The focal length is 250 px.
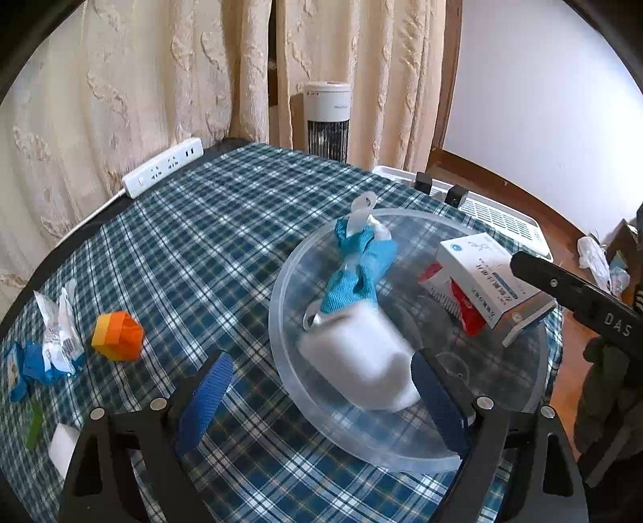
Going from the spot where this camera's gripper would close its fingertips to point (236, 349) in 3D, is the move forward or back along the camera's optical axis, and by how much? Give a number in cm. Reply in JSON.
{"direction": "forward", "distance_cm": 4.7}

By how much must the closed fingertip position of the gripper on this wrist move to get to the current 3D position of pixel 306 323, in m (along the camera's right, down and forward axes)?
(-0.011, -0.009, 0.029)

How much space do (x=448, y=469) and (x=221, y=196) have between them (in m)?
0.378

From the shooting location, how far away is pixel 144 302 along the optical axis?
201mm

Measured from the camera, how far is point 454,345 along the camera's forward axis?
176 millimetres

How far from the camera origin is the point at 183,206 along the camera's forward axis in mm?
303

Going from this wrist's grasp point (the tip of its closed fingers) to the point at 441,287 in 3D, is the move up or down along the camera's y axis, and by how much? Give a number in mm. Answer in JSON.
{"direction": "up", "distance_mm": 31}

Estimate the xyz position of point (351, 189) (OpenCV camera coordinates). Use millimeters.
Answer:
(37, -126, 316)

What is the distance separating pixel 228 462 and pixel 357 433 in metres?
0.089

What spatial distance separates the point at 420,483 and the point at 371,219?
195 mm

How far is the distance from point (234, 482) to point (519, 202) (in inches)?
109.63

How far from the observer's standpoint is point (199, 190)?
0.330 meters

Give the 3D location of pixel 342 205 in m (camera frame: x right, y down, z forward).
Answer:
(0.023, -0.094, 0.292)

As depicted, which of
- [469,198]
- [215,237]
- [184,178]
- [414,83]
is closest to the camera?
[215,237]

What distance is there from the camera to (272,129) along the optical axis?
520 millimetres

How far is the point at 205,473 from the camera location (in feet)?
0.379

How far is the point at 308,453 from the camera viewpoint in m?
0.131

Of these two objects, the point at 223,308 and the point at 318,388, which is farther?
the point at 223,308

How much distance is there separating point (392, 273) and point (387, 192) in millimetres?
148

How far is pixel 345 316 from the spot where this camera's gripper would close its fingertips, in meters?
0.021

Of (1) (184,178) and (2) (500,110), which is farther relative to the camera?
(2) (500,110)

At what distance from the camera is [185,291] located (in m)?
0.210

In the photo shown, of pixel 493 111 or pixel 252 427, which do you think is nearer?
pixel 252 427

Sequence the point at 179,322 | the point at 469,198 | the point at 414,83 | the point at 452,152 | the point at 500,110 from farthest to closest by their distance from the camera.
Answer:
1. the point at 452,152
2. the point at 500,110
3. the point at 414,83
4. the point at 469,198
5. the point at 179,322

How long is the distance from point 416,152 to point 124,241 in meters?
1.270

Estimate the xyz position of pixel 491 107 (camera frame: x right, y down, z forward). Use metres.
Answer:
(1.497, -1.568, 1.401)

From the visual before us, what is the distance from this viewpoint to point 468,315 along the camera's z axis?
0.165 m
